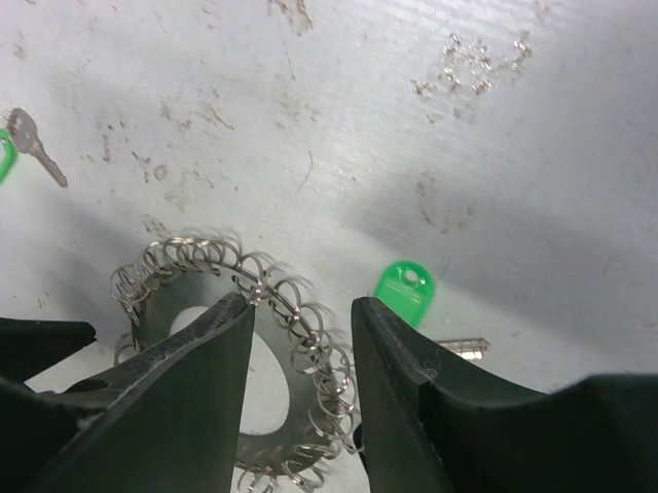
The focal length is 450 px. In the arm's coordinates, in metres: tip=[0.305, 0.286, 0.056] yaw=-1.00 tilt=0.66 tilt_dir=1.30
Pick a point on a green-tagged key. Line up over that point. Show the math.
Green-tagged key: at (404, 288)
Where the gripper would land: (355, 248)
Gap right in the image ~ 0.022 m
Gap up in the image ~ -0.013 m
Image right, in the arm's axes = (cos(yaw), sin(yaw)) = (cos(-1.00), sin(-1.00)) = (0.540, -0.841)
Image up, in the arm's axes = (-sin(yaw), cos(yaw)) = (0.841, 0.540)
Move = gap right * image right + gap up * image up = 0.022 * (0.540, -0.841) + (-0.013) * (0.841, 0.540) = (0.001, -0.026) m
New position = tip + move = (0.305, 0.286) + (0.001, -0.026) = (0.306, 0.260) m
Length of the move = sqrt(0.001**2 + (-0.026)**2) = 0.026 m
Lined up to begin with (within 0.02 m)? 0.026 >= 0.02, so no
